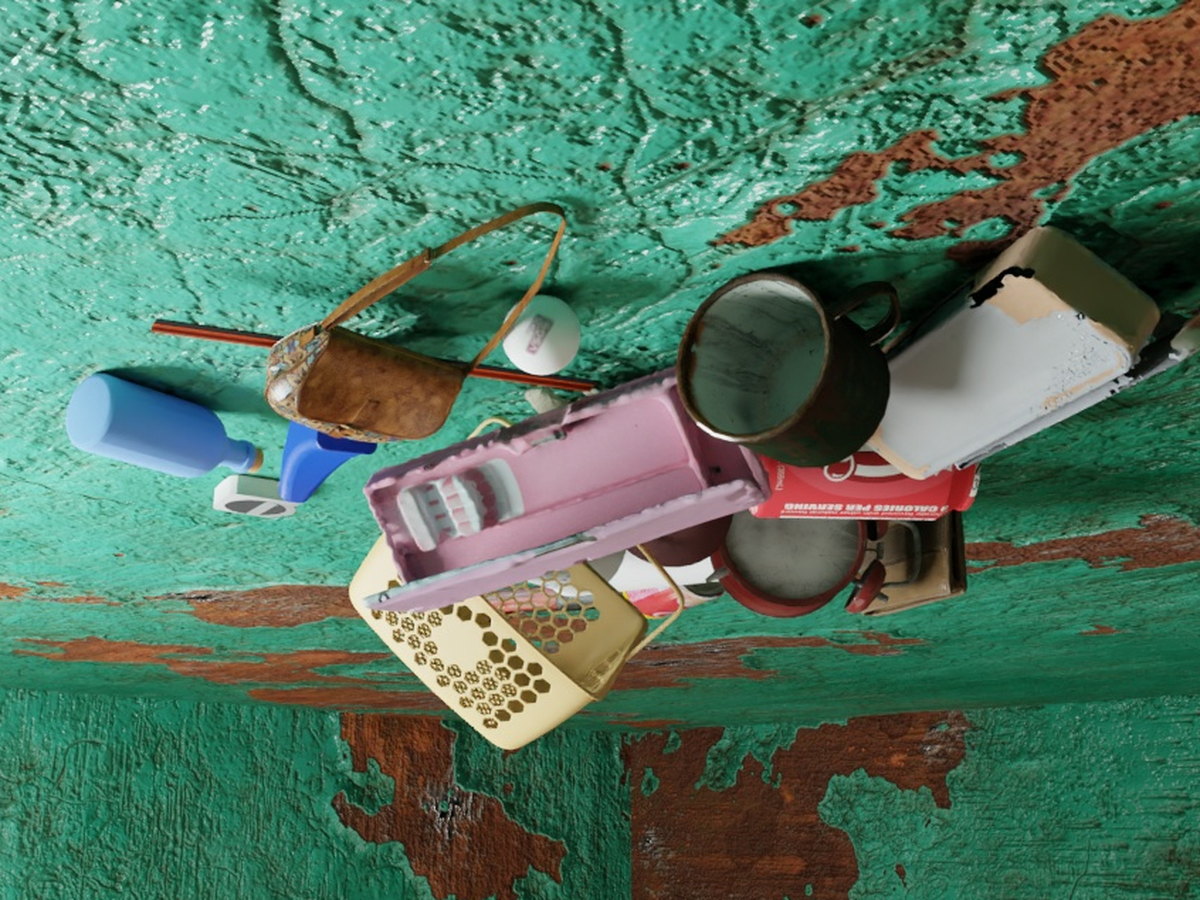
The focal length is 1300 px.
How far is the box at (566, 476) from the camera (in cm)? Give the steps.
Edges: (367, 602), (763, 470)
Actual span ~ 23.7 cm
Span in the image = sqrt((763 - 367)**2 + (602 - 470)**2) = 417 px
Depth = focal length * actual span / span in the image = 1300 * 23.7 / 417 = 73.9 cm
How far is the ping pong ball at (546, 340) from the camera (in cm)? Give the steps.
Edges: (567, 303), (523, 371)
Actual span ~ 4.1 cm
Span in the image = sqrt((567 - 523)**2 + (371 - 303)**2) = 81 px
Depth = focal length * actual span / span in the image = 1300 * 4.1 / 81 = 65.8 cm
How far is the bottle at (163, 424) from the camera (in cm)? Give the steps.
Edges: (68, 403), (261, 467)
Actual span ~ 12.9 cm
Span in the image = sqrt((261 - 68)**2 + (467 - 403)**2) = 203 px
Depth = focal length * actual span / span in the image = 1300 * 12.9 / 203 = 82.6 cm
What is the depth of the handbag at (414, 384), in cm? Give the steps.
Edges: (273, 409), (567, 219)
Actual span ~ 16.9 cm
Span in the image = sqrt((567 - 273)**2 + (409 - 219)**2) = 350 px
Depth = focal length * actual span / span in the image = 1300 * 16.9 / 350 = 62.8 cm
